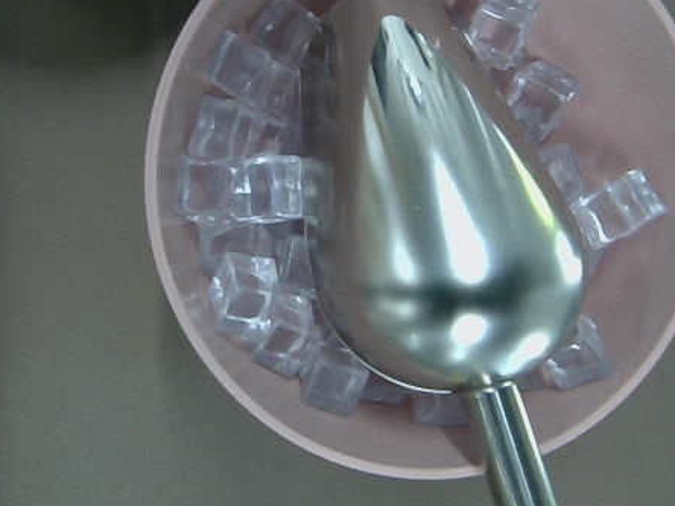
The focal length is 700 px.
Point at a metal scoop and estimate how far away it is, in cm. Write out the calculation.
Pixel: (444, 248)
Endpoints: (343, 338), (561, 200)
Size in pixels = sqrt((561 - 343)^2 + (338 - 200)^2) = 258 px
Real size ≈ 8.8 cm
Distance = focal length * real size / size in pixels = 700 * 8.8 / 258 = 23.9 cm
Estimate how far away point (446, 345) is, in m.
0.229
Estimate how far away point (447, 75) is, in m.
0.251
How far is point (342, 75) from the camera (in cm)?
26.0
